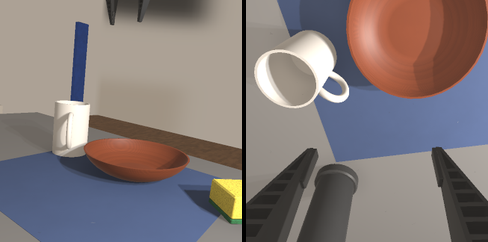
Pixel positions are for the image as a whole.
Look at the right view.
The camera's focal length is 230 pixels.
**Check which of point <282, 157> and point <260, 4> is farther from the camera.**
Point <282, 157> is the farther one.

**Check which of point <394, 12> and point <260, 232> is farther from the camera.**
Point <394, 12> is the farther one.

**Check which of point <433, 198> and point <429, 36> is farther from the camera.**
Point <433, 198> is the farther one.

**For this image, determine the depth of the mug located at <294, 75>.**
The mug located at <294, 75> sits about 35.8 cm away.

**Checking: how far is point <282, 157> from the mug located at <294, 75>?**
Close to 20.2 cm.

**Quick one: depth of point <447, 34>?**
It's 32.5 cm away.

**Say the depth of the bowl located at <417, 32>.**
Close to 32.9 cm.

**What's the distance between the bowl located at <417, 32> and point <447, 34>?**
They're about 4.5 cm apart.

